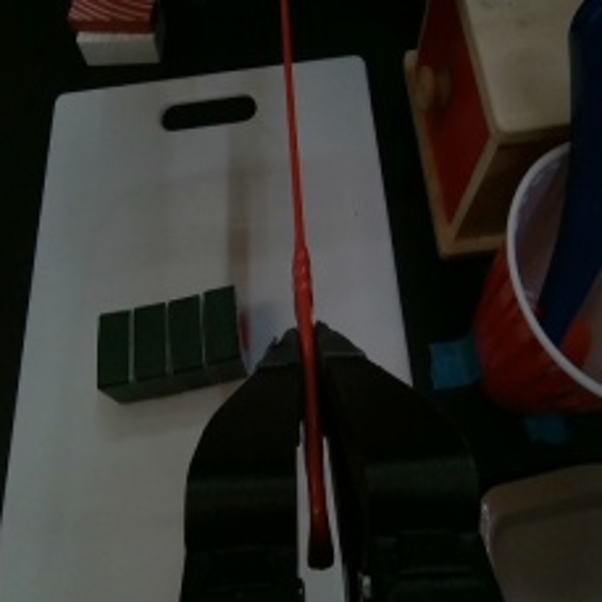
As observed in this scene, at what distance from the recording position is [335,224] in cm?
31.9

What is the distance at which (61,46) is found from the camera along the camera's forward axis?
0.38 meters

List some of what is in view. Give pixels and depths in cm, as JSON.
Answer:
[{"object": "blue knife", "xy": [600, 201], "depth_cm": 19.7}]

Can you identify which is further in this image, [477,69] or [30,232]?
[30,232]

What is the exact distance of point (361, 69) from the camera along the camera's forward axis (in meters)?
0.36

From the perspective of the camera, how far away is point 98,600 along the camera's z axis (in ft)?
0.80

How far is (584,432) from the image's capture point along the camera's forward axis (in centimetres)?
26.8

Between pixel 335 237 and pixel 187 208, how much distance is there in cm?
11.9

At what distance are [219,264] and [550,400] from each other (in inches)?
8.74

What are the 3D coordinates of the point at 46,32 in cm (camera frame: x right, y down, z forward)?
(-25.0, -19.7, 39.1)

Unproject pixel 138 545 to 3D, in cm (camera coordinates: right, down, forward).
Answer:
(-10.2, 11.5, 25.4)

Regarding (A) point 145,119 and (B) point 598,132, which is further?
(A) point 145,119

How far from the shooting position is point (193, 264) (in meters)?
0.31

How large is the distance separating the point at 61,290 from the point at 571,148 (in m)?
0.33

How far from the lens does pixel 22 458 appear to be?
27.1 cm

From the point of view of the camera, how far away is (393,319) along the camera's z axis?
0.29 metres

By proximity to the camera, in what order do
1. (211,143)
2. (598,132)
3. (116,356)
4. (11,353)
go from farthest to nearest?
(211,143) → (11,353) → (116,356) → (598,132)

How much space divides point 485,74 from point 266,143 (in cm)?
17.7
